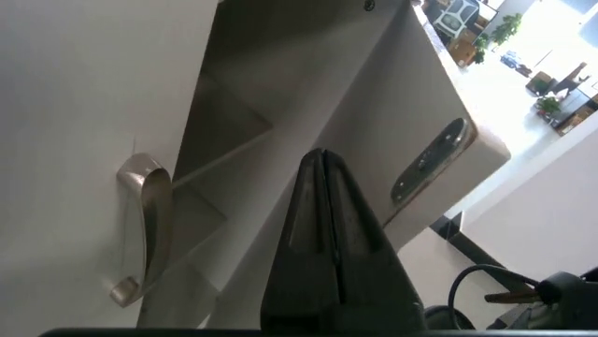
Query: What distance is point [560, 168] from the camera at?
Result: 105.7 centimeters.
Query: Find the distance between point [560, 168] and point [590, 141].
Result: 11.6 centimeters.
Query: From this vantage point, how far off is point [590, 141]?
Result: 98.9 centimeters.
